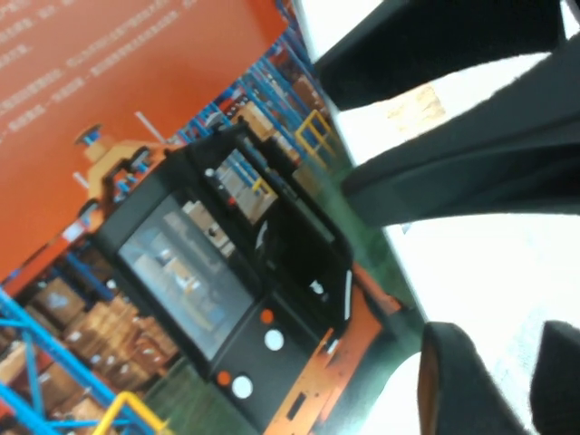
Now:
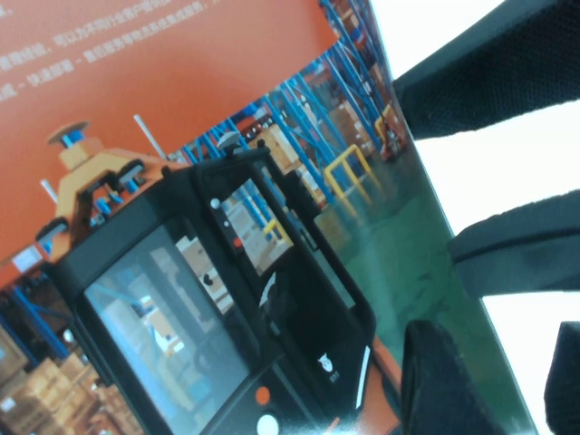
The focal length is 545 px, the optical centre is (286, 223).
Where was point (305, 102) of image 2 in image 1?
[272, 79]
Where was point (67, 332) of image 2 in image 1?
[110, 281]
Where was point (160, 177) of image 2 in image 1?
[163, 157]
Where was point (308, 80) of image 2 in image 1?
[272, 60]
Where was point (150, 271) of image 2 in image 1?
[166, 230]
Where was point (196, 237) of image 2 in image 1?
[198, 200]
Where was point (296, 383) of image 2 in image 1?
[293, 305]
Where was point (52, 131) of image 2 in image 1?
[75, 135]
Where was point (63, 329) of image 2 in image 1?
[107, 279]
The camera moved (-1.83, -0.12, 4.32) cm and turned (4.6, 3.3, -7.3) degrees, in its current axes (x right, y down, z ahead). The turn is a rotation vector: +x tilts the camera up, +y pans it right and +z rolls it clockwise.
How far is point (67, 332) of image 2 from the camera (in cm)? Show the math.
Match in image 1: (110, 281)
Lens distortion: small
Corrected for the turn = (110, 281) rotated by (-4.6, -3.3, 7.3) degrees = (64, 302)
Disparity in y = 302 - 332 = -30 px
Pixels from centre = 302 - 223 = 79 px
Depth = (focal length * move down - pixels from centre * move ahead) / disparity = (545 * (-0.12) - 79 * 4.32) / (-30) = (-65.4 - 341.28) / (-30) = -406.68 / (-30) = 13.6 cm
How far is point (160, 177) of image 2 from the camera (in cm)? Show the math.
Match in image 1: (163, 157)
Lens distortion: small
Corrected for the turn = (163, 157) rotated by (-4.6, -3.3, 7.3) degrees = (137, 183)
Disparity in x = 137 - 160 = -23 px
Pixels from centre = 137 - 286 = -149 px
Depth = (focal length * move right - pixels from centre * move ahead) / disparity = (545 * (-1.83) - (-149) * 4.32) / (-23) = (-997.35 - (-643.68)) / (-23) = -353.67 / (-23) = 15.4 cm
